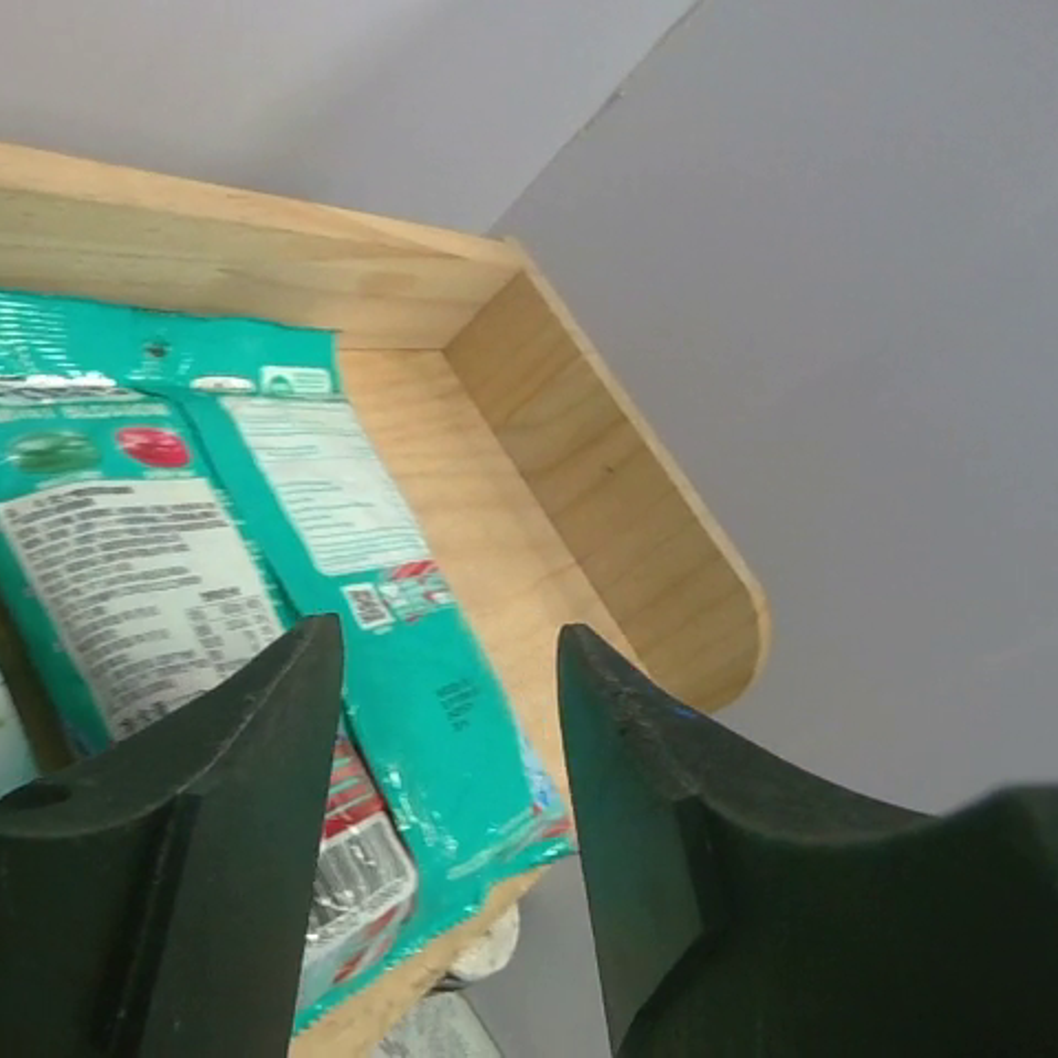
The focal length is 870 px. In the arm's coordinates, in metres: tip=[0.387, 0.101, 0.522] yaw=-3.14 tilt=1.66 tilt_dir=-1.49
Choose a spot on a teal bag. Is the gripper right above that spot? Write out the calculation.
Teal bag: pixel (175, 439)
Where the gripper would land: (290, 753)
Error right in the picture ≈ -0.044 m
Error up in the picture ≈ 0.063 m
Picture right, in the arm's axes = (cos(yaw), sin(yaw)) = (cos(-3.14), sin(-3.14)) = (-1.000, -0.002)
Picture up, in the arm's axes = (-sin(yaw), cos(yaw)) = (0.002, -1.000)
Move = error right × picture right + error up × picture up = -0.044 × (-1.000, -0.002) + 0.063 × (0.002, -1.000) = (0.044, -0.063) m
Target = tip + move = (0.387, 0.101) + (0.044, -0.063) = (0.431, 0.038) m
Distance to move = √(0.044² + (-0.063)²) = 0.077 m
Lined up (within 0.02 m)? 0.077 ≥ 0.02, so no
